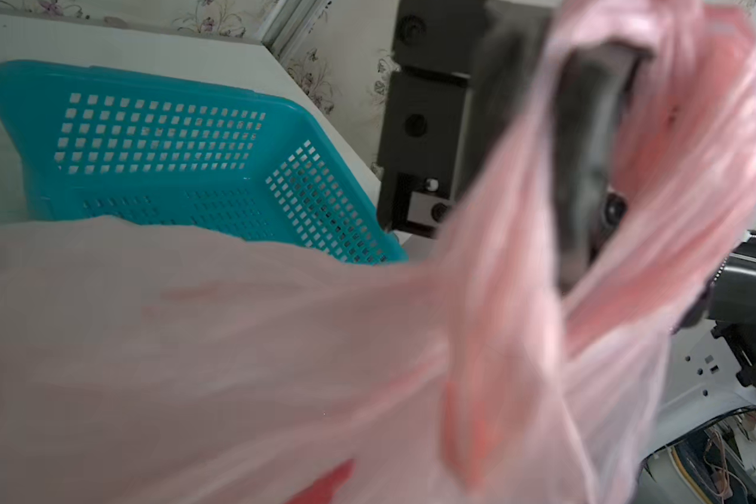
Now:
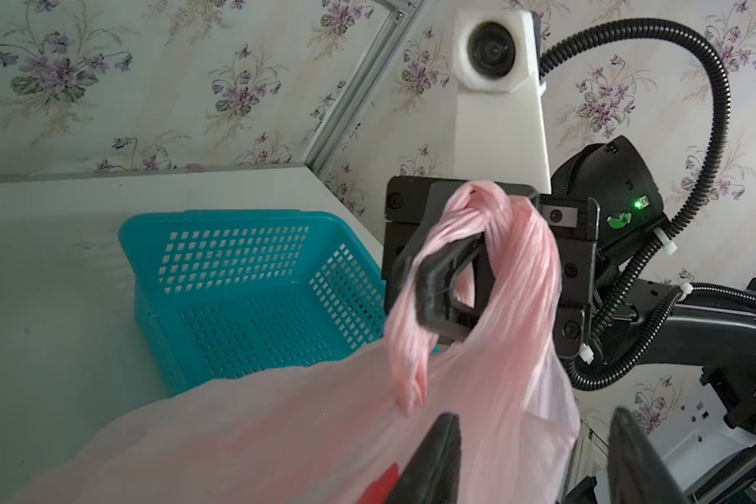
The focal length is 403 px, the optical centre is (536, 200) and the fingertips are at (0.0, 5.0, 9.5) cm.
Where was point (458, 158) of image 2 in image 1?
out of view
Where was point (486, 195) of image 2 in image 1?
out of view
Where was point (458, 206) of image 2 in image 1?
out of view
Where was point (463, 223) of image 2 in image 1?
[636, 9]
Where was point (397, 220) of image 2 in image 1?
[410, 66]
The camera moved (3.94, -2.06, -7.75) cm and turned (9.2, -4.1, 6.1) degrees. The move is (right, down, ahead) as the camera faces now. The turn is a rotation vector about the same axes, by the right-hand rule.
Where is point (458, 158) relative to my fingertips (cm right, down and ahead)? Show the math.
Match in image 1: out of view, so can't triangulate
Depth ≈ 19.5 cm
Right of the camera = (x − centre x) × depth ÷ focal length = (458 − 536) × 19.5 ÷ 403 = -3.8 cm
Down from the camera = (y − centre y) × depth ÷ focal length = (158 − 200) × 19.5 ÷ 403 = -2.0 cm
From the fingertips = (right, down, depth) − fingertips = (-3.8, -2.0, 19.5) − (0.0, 5.0, 9.5) = (-3.8, -7.0, 10.0) cm
Between the fingers? no
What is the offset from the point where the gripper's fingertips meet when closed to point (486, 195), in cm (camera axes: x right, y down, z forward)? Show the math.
Match in image 1: out of view, so can't triangulate
Depth ≈ 13.4 cm
Right of the camera = (x − centre x) × depth ÷ focal length = (486 − 536) × 13.4 ÷ 403 = -1.7 cm
Down from the camera = (y − centre y) × depth ÷ focal length = (195 − 200) × 13.4 ÷ 403 = -0.2 cm
From the fingertips = (right, down, depth) − fingertips = (-1.7, -0.2, 13.4) − (0.0, 5.0, 9.5) = (-1.7, -5.2, 3.9) cm
Between the fingers? no
